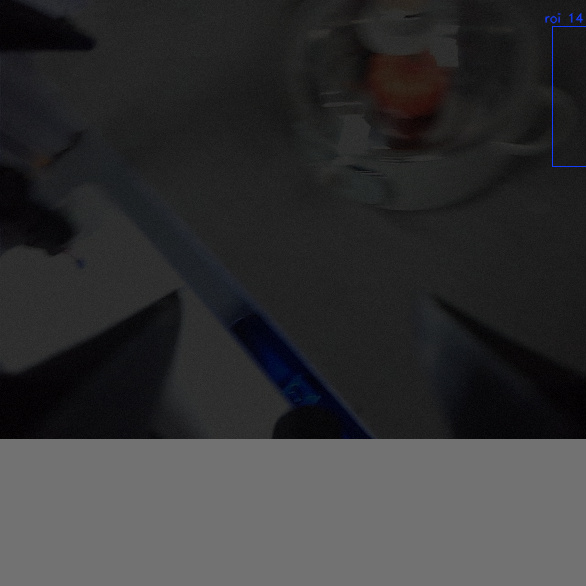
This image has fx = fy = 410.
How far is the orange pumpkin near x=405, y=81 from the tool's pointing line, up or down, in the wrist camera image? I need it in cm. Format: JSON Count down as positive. {"down_cm": -5.0}
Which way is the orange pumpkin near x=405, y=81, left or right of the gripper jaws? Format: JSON {"answer": "right"}
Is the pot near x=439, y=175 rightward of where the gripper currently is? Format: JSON {"answer": true}
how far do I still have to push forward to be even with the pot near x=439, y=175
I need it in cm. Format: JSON {"answer_cm": 24.7}
